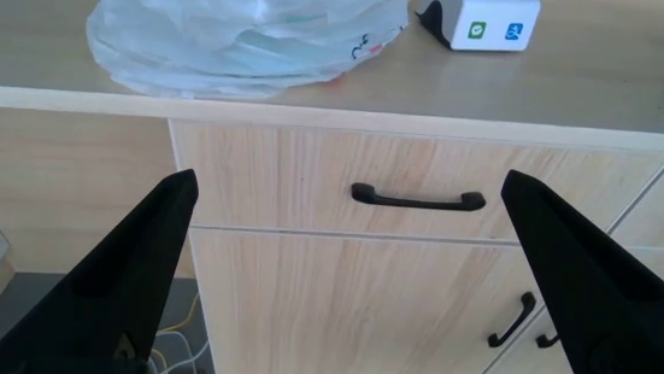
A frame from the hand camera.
(1) Of the spot at [493, 153] and the spot at [33, 253], which sits deeper in the scene?
Solution: The spot at [33, 253].
(2) Need depth of the spot at [583, 114] from the camera. In cm, please.
Solution: Approx. 33.8 cm.
(3) I want to know how far the spot at [141, 159] is from the camera. In cm, please.
Solution: Approx. 90.7 cm.
